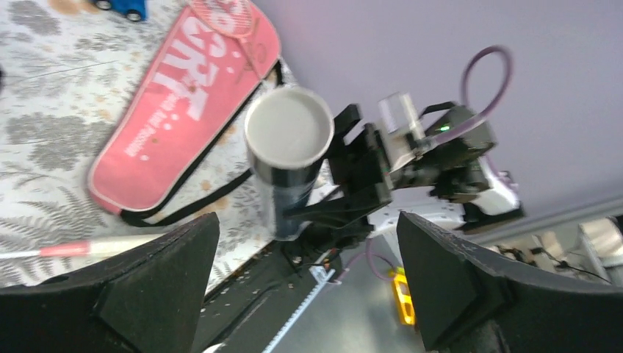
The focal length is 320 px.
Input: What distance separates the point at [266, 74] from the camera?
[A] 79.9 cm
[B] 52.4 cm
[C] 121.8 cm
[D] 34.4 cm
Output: [A] 79.9 cm
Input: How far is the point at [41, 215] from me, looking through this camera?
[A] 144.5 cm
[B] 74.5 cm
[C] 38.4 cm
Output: [C] 38.4 cm
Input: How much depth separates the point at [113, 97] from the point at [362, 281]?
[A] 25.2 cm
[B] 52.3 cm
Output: [A] 25.2 cm
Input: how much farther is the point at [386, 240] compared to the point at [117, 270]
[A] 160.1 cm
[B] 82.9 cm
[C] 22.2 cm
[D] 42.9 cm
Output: [B] 82.9 cm
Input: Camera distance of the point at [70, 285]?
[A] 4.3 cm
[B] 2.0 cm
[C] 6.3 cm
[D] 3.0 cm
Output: [C] 6.3 cm
